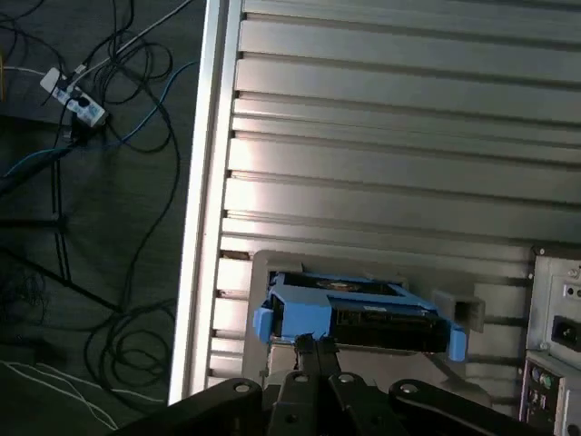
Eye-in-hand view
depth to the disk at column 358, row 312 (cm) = 20
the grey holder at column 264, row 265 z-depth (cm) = 34
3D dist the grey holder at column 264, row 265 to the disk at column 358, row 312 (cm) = 16
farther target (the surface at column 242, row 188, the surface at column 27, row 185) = surface at column 27, row 185
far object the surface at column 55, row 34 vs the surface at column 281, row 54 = surface at column 55, row 34
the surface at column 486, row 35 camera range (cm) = 35
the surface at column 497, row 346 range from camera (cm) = 35
